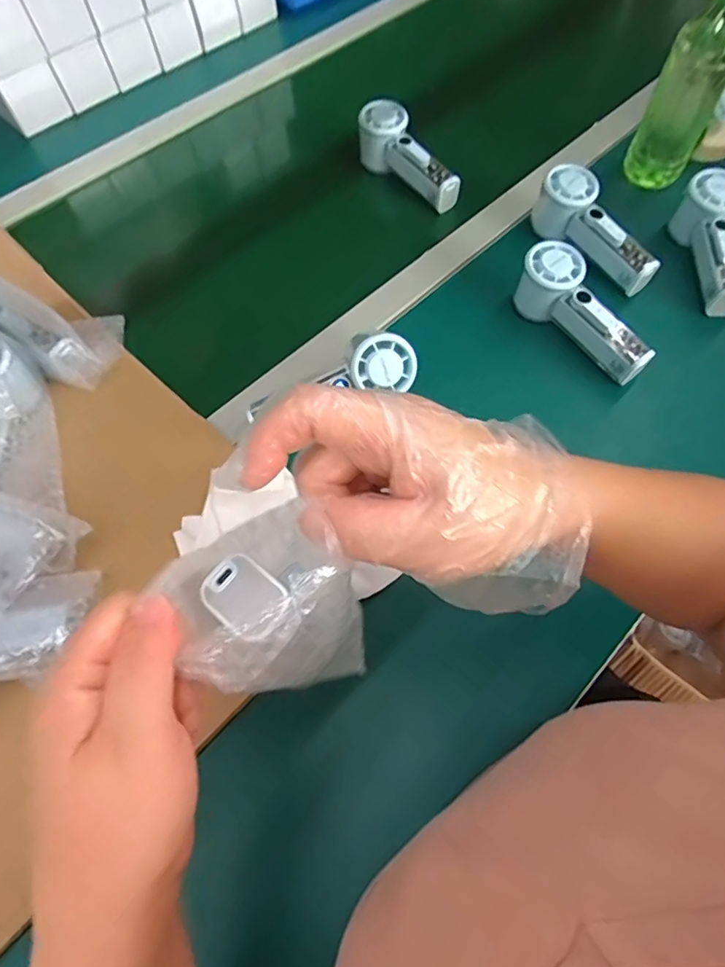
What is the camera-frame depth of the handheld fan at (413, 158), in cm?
65.2
